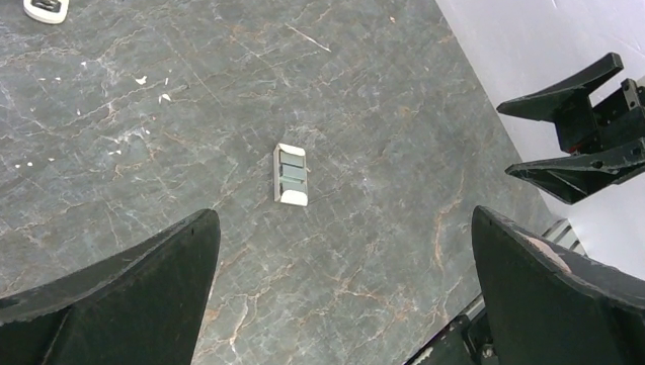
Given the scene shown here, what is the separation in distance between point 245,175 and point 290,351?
165mm

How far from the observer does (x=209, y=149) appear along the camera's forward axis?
16.34 inches

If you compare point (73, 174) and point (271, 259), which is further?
point (271, 259)

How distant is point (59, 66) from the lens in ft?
1.193

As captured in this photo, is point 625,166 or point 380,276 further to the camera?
point 380,276

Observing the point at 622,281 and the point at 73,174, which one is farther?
the point at 73,174

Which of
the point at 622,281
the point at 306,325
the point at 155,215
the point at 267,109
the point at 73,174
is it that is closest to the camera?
the point at 622,281

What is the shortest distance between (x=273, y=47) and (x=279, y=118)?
0.319ft

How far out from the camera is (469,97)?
0.742 m

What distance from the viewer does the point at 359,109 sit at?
22.03 inches

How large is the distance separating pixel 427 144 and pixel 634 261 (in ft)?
1.447

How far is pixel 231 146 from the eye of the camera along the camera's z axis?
430mm

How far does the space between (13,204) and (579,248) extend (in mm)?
824

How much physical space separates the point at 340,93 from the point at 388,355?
30.9 cm

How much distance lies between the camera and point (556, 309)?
0.086m

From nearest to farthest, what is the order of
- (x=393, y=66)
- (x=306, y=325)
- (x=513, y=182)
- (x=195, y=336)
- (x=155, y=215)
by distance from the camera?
(x=195, y=336), (x=155, y=215), (x=306, y=325), (x=393, y=66), (x=513, y=182)

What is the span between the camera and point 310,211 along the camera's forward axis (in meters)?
0.456

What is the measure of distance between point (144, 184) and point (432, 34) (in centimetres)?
57.5

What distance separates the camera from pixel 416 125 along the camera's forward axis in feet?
2.030

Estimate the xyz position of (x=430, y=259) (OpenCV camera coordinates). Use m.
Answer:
(0.132, 0.094, 0.531)

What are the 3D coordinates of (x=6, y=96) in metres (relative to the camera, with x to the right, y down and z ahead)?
(-0.234, -0.064, 0.334)

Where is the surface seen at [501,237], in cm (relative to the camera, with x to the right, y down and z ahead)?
(4.8, 1.5, 11.6)

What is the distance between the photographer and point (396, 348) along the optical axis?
454mm
